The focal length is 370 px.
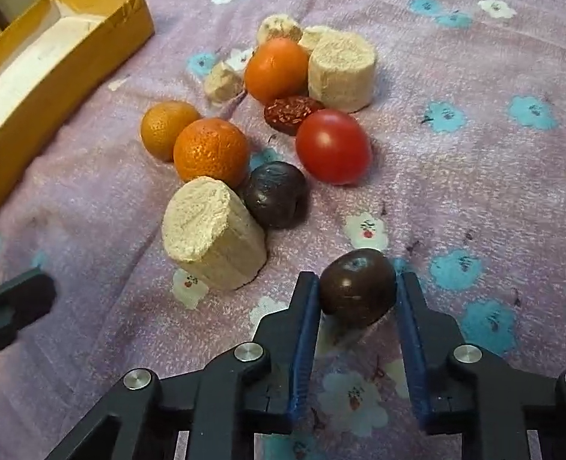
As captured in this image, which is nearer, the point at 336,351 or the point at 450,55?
the point at 336,351

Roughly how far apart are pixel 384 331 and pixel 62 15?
494mm

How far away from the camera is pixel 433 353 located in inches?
3.04

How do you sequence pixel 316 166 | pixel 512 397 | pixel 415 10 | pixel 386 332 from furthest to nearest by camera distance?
pixel 415 10, pixel 316 166, pixel 386 332, pixel 512 397

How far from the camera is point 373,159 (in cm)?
15.7

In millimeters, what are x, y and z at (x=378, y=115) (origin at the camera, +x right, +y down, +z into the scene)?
(45, -55, 168)

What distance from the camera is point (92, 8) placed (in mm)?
303

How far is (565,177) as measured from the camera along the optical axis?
0.13 metres

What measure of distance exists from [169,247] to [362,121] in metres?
0.10

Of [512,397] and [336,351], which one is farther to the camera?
[336,351]

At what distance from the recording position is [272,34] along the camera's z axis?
0.18m

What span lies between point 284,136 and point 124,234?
0.307 ft

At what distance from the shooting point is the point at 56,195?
0.20m

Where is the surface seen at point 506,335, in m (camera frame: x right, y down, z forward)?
(0.077, 0.040, 0.110)

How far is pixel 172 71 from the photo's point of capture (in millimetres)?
228

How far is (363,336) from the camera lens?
0.410 feet

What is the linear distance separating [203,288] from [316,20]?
0.18 m
